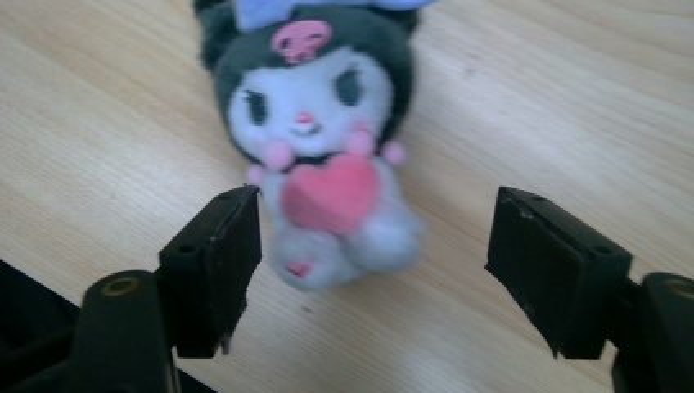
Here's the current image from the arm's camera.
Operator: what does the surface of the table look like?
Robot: it's a light wood surface with a visible grain.
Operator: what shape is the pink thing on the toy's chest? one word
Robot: heart
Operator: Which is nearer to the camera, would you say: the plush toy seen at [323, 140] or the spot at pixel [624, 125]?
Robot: plush toy seen at [323, 140]
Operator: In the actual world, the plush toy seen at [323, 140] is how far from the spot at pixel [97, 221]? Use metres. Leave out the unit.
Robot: 0.121
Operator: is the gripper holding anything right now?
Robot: no, the jaws are open and not holding anything.
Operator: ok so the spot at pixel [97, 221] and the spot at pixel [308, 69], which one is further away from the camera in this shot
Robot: spot at pixel [97, 221]
